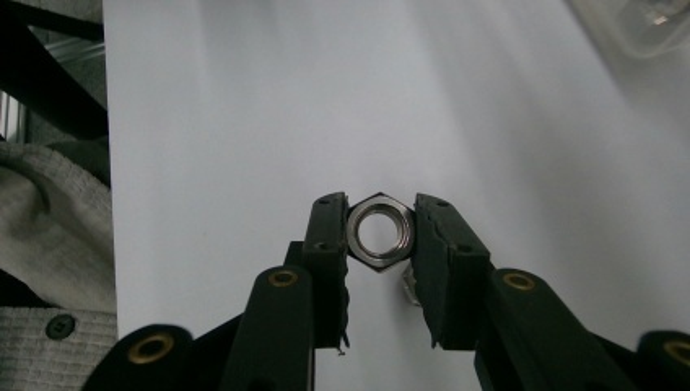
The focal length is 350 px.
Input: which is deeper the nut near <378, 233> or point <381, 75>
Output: point <381, 75>
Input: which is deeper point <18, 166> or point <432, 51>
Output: point <18, 166>
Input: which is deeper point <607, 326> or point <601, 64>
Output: point <601, 64>
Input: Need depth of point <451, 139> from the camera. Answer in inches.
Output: 6 inches
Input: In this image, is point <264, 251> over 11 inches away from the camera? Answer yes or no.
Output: no
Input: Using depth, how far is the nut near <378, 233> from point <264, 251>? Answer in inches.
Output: 2 inches
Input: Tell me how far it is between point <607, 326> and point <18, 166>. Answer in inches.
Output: 14 inches
